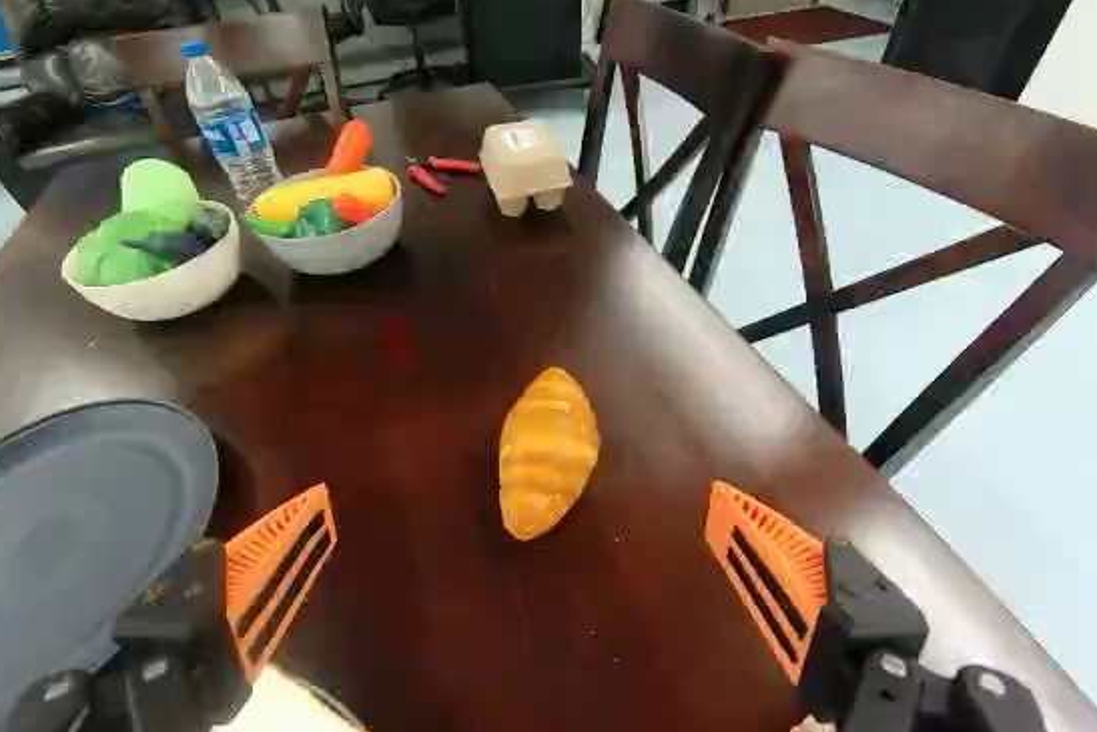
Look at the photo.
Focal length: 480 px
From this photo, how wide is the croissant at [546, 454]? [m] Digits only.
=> 0.068
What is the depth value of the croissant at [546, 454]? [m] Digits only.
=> 0.311
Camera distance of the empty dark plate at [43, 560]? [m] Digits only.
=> 0.325
